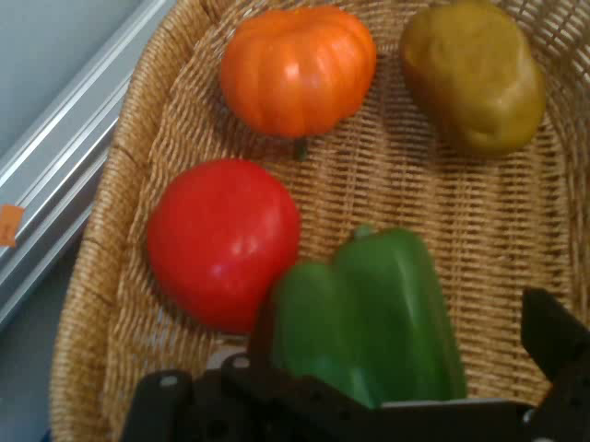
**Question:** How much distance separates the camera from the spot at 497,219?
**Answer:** 28.6 centimetres

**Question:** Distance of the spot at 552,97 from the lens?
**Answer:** 30.2 centimetres

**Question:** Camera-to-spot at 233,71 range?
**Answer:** 28.0 centimetres

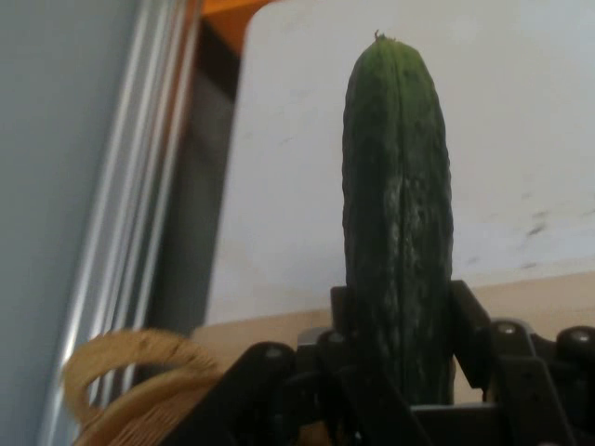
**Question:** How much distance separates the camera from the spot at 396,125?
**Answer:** 16.9 centimetres

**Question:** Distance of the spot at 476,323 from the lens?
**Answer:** 14.6 centimetres

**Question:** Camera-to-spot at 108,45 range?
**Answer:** 62.5 centimetres

